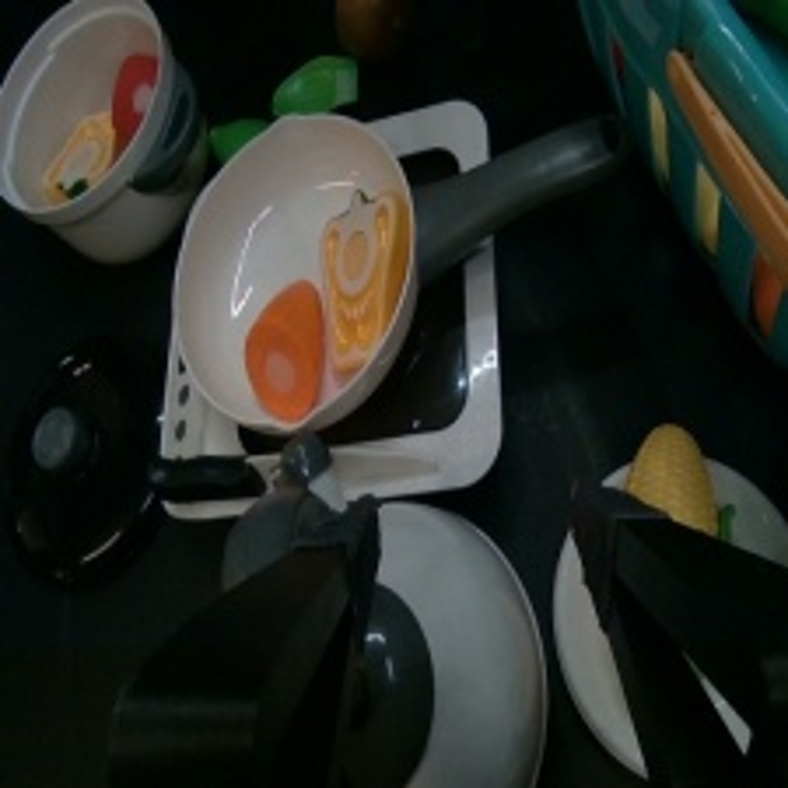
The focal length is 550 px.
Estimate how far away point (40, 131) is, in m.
0.338
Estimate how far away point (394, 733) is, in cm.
17.5
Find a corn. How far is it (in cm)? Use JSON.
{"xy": [681, 464], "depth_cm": 20.0}
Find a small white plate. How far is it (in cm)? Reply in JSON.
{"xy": [583, 649], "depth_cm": 22.7}
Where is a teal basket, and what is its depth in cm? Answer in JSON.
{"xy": [758, 92], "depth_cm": 13.5}
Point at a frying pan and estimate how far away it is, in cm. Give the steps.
Position in the image: (257, 229)
Endpoints: (280, 120), (430, 281)
Apparent size = sqrt((430 - 280)^2 + (281 - 120)^2) = 220 px
Real size: about 9.7 cm
Depth = focal length * real size / apparent size = 550 * 9.7 / 220 = 24.2 cm
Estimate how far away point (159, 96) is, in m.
0.293
